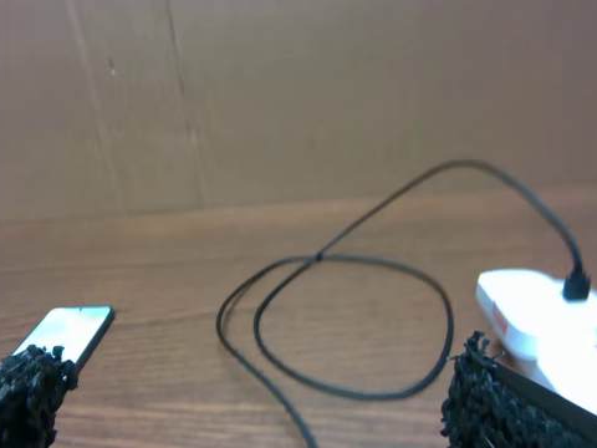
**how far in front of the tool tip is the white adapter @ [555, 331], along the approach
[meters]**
~0.143 m

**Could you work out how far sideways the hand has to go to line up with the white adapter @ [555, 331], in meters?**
0.197 m to the right

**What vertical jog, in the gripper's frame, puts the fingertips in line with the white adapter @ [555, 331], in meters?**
0.107 m down

